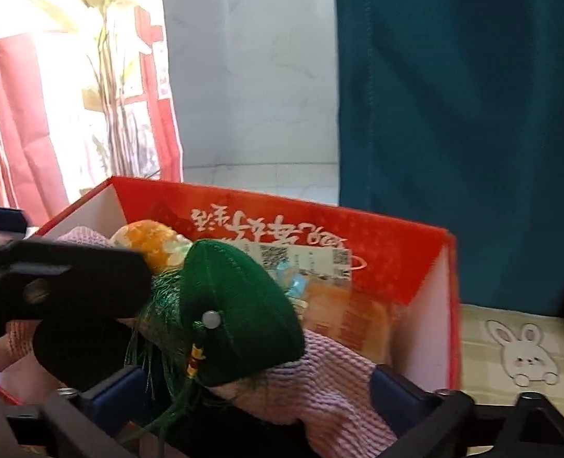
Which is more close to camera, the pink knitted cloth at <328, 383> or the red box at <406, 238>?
The closer one is the pink knitted cloth.
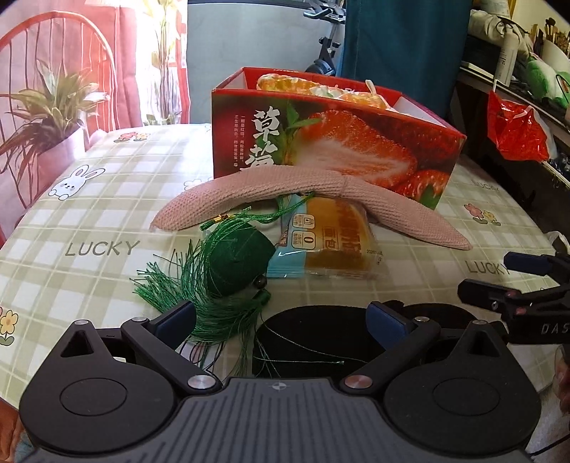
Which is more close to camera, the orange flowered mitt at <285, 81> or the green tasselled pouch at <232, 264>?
The closer one is the green tasselled pouch.
